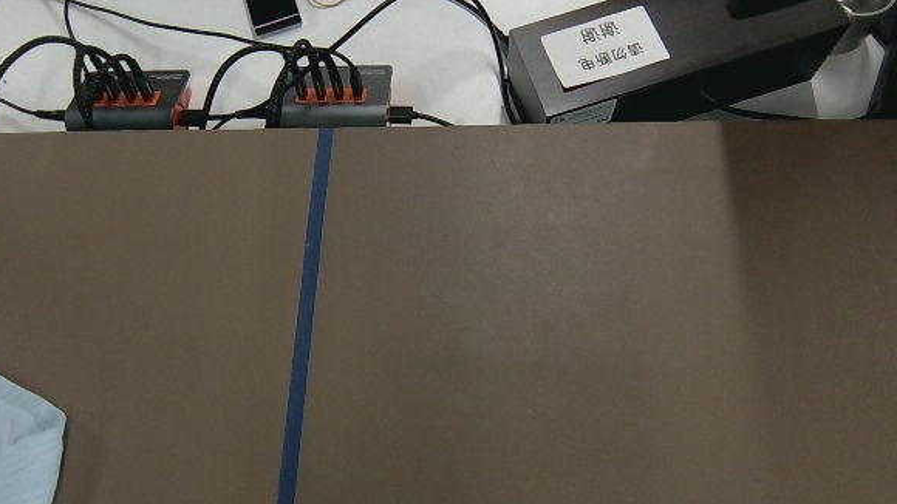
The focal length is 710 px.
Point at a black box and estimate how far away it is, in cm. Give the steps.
Pixel: (634, 50)
Endpoints: (515, 98), (835, 2)
Apparent span = sqrt((835 - 515)**2 + (98 - 2)**2) = 334 px
Real span ~ 23.4 cm
Distance from the camera = focal length * real span / apparent span = 710 * 23.4 / 334 = 49.7 cm
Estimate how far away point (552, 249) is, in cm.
43.2
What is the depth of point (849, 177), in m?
0.429
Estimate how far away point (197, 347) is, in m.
0.435
